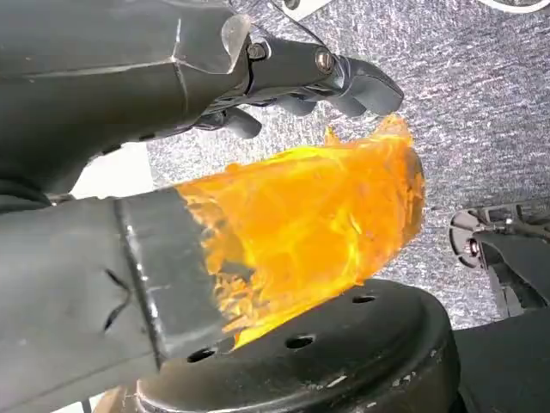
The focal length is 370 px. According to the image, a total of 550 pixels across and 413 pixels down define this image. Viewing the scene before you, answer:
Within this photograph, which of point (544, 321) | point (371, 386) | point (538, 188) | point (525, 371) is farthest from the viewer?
point (538, 188)

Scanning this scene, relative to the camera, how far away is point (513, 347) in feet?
0.484

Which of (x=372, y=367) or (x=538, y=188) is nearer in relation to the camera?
(x=372, y=367)

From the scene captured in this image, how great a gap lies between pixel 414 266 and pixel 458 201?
0.438 feet

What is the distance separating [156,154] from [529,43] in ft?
3.200

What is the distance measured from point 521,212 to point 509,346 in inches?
15.04

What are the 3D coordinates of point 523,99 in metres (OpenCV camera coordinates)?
(0.321, -0.138, 0.442)

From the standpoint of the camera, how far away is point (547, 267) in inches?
9.46

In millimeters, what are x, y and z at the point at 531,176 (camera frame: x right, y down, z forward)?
(338, -39, 451)

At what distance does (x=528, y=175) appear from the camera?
0.453 m

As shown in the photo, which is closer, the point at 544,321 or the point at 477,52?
the point at 544,321

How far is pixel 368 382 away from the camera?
0.086 meters

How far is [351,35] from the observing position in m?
0.602

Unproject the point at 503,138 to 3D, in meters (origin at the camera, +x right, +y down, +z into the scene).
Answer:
(0.309, -0.091, 0.468)

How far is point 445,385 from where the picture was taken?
0.307ft

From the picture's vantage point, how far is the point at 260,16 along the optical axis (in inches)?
28.58

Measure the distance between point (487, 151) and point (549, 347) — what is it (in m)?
0.410

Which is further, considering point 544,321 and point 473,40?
point 473,40

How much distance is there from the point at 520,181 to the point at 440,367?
1.552ft

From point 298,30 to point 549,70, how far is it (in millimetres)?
417

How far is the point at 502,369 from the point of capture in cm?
13.4

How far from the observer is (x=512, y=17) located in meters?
0.436

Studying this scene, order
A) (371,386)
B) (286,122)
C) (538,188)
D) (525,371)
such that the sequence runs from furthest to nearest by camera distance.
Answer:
(286,122) → (538,188) → (525,371) → (371,386)
